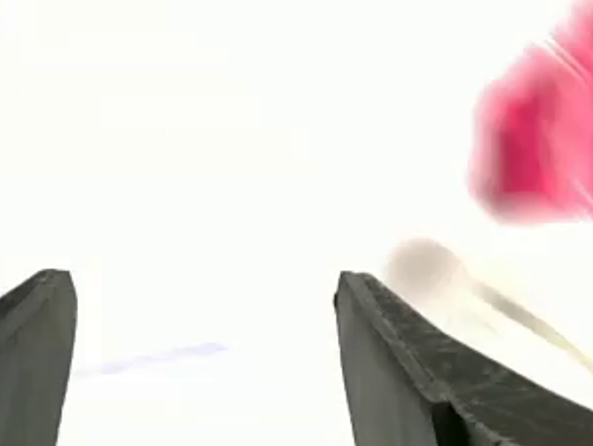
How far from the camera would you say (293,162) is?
18.13 inches

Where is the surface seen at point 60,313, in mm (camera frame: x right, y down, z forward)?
(-42, 16, 136)

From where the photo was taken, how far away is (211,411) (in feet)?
1.39

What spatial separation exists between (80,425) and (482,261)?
0.24 meters

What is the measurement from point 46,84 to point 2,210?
0.06 metres

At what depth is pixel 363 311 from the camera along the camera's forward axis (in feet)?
0.41

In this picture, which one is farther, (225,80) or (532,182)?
(532,182)

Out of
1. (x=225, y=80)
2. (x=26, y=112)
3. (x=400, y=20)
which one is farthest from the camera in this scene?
(x=400, y=20)

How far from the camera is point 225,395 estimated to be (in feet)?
1.41

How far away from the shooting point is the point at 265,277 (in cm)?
44.6

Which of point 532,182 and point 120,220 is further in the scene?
point 532,182

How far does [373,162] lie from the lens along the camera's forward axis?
50.3 centimetres

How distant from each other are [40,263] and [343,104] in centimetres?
21.7

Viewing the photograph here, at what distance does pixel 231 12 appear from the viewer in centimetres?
43.2

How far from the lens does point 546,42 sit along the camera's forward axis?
62.8 cm

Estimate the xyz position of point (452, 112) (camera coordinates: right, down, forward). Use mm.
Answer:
(109, -78, 556)

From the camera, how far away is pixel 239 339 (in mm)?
434

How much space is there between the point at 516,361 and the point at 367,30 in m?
0.22

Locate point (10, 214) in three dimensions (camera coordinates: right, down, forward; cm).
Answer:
(-13.2, -0.4, 34.9)

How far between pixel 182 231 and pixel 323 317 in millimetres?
113

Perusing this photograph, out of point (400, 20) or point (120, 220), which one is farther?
point (400, 20)

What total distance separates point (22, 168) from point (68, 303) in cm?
22.8

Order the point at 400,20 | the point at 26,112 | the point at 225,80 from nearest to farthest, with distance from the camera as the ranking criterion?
the point at 26,112 < the point at 225,80 < the point at 400,20
